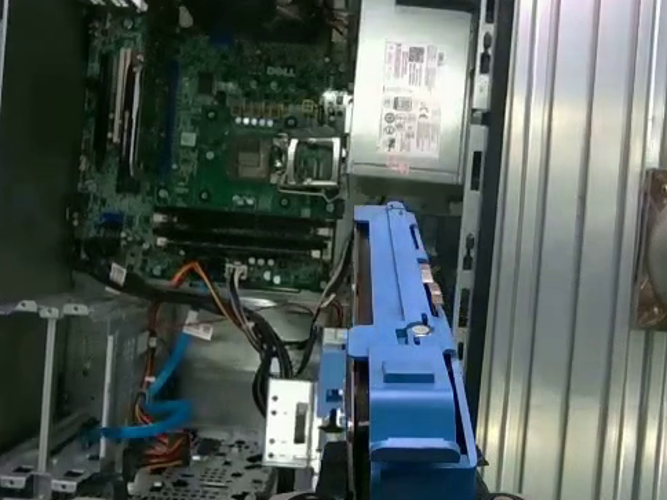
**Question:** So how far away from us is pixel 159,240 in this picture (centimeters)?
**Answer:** 49.8 cm

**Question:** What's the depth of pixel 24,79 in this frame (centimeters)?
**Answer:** 40.1 cm

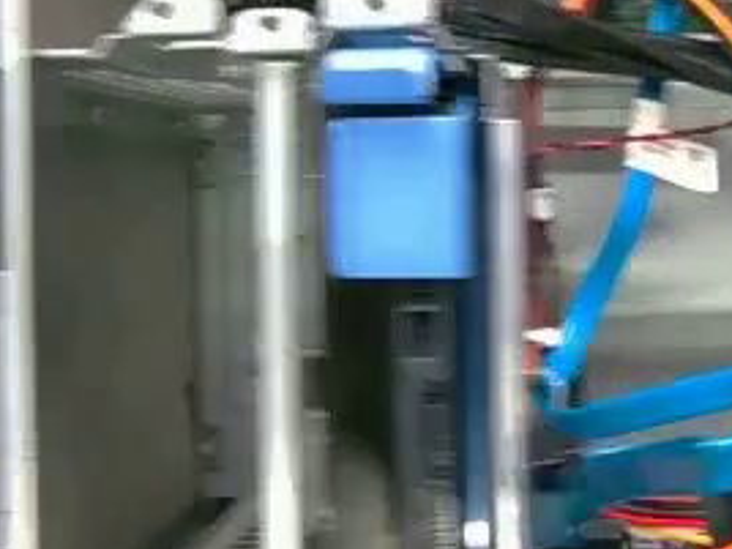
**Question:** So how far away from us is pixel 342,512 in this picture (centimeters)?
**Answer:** 19.0 cm

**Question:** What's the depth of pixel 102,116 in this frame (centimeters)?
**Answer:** 26.6 cm

